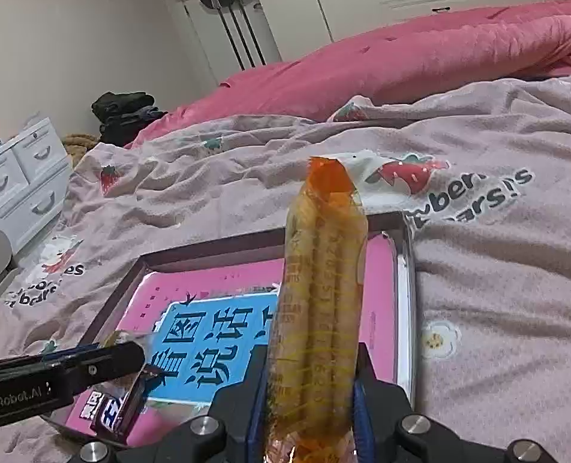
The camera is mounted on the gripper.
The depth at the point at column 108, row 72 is 223.8 cm.
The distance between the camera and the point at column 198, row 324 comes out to 32.3 cm.
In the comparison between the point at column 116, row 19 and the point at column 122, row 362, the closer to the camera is the point at column 122, row 362.
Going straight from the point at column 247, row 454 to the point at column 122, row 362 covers 14.2 cm.
